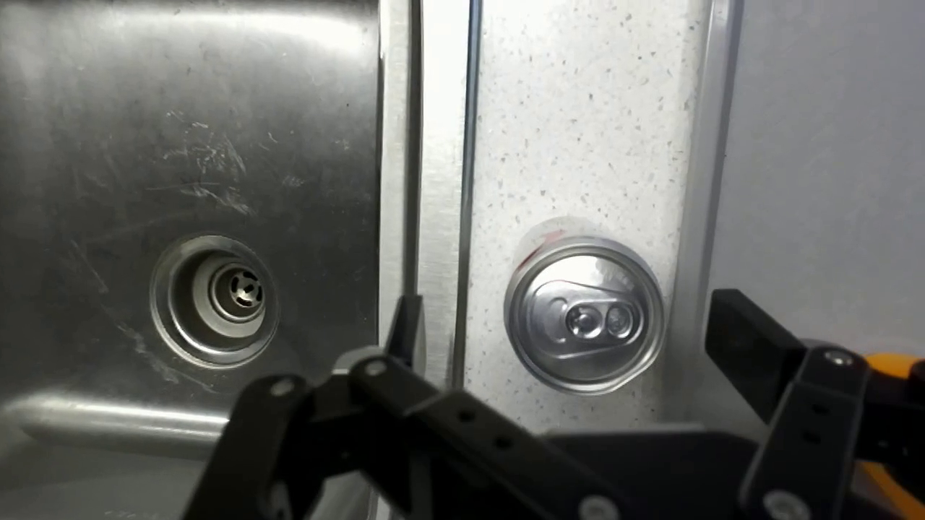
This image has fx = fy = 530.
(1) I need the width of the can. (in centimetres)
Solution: 5.6 cm.
